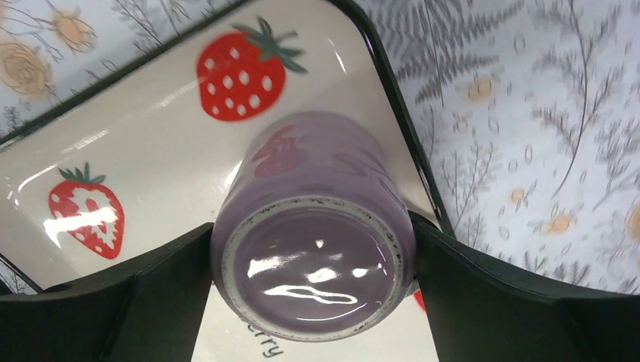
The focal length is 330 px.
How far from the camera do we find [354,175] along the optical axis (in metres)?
0.120

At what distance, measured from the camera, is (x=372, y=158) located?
0.157 meters

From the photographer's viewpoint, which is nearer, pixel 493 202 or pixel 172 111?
pixel 172 111

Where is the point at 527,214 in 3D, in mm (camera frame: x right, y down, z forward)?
(140, 20, 217)

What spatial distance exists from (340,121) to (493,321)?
0.416ft

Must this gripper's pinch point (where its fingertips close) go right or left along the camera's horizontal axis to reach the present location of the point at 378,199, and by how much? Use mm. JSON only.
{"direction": "right", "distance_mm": 23}

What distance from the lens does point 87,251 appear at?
220 mm

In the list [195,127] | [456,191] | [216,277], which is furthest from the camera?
[456,191]

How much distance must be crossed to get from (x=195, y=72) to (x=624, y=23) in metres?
0.229

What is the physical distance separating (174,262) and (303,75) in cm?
11.6

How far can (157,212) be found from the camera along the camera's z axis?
0.208 m

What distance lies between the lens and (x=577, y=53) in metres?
0.176

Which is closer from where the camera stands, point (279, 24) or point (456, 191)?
point (279, 24)

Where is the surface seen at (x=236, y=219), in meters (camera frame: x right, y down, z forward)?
(-0.030, 0.012, 0.115)

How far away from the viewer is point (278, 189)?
11.3 centimetres

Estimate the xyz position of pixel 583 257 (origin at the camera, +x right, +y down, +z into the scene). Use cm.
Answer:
(19.0, 5.3, 23.3)

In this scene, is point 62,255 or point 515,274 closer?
point 515,274

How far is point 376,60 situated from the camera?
168 mm

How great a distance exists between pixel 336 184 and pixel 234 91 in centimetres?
9.7

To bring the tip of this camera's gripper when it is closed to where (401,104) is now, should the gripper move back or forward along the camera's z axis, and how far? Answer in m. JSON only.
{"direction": "forward", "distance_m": 0.030}

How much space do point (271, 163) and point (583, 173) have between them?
0.202 m

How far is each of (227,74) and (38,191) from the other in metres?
0.143

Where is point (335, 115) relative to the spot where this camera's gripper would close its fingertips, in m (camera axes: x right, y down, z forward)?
(0.010, -0.058, 0.033)

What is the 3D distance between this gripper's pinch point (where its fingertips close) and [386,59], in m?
0.092

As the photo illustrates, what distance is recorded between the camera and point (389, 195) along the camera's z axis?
12.3cm

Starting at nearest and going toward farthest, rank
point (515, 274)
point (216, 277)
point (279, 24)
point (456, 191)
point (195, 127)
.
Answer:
1. point (515, 274)
2. point (216, 277)
3. point (279, 24)
4. point (195, 127)
5. point (456, 191)

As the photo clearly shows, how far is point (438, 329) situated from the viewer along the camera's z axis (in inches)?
4.58
